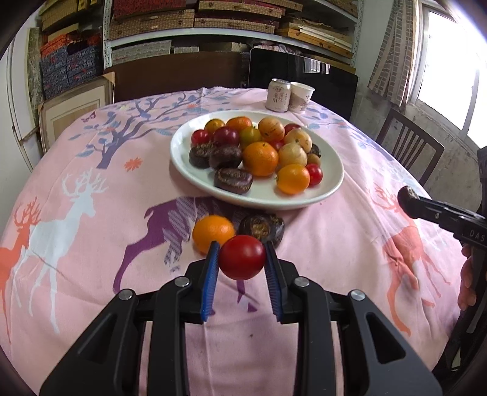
nearest to cam (the red tomato seen at (242, 255)|the white oval plate): The red tomato.
width across the small round orange citrus fruit seen at (213, 227): 2.5 cm.
longest side of the small round orange citrus fruit seen at (213, 227): 3.6 cm.
the pink counter cloth camera depth: 19.4 cm.
